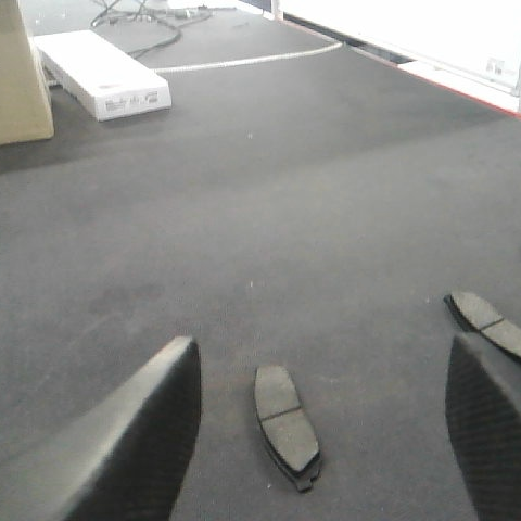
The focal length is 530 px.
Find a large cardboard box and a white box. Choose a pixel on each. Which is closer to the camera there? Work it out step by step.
Large cardboard box: at (22, 116), depth ≈ 86.4 cm
White box: at (109, 81), depth ≈ 101.8 cm
Compare the depths: 86.4 < 101.8
Answer: large cardboard box
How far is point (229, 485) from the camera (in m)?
0.367
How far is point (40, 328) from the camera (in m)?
0.501
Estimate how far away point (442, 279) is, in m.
0.562
